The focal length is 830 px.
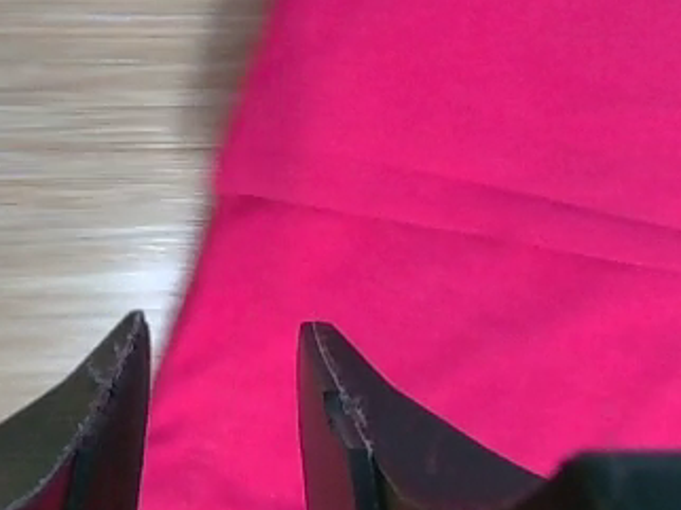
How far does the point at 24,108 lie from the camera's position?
18.5 cm

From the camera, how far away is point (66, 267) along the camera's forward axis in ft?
0.659

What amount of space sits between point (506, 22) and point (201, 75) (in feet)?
0.241

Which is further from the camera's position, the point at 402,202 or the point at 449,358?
the point at 449,358

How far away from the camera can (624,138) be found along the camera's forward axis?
221 mm

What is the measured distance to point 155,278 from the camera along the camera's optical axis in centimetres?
20.8

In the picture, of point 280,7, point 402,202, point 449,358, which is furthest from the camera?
point 449,358

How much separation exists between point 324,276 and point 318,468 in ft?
0.376

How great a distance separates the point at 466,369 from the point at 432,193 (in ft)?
0.177

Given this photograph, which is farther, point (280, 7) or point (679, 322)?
point (679, 322)

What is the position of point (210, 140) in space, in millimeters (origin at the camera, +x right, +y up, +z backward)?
(-32, 28, -199)

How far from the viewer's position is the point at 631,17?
0.687 feet

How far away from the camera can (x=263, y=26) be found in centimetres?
19.2

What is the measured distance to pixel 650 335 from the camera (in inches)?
9.72

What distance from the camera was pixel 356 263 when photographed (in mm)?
216

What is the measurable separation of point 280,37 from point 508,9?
5.5 cm

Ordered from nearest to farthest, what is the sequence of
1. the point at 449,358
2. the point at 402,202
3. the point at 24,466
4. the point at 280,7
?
the point at 24,466
the point at 280,7
the point at 402,202
the point at 449,358

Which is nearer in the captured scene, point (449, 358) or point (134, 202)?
point (134, 202)

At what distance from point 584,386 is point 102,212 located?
0.145m

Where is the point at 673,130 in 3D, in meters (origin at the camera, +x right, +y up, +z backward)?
(0.085, 0.032, -0.224)

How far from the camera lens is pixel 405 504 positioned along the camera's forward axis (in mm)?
67

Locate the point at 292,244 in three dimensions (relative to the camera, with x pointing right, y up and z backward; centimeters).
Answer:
(-1.2, 0.3, -20.9)

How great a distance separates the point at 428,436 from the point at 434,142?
12.5 centimetres
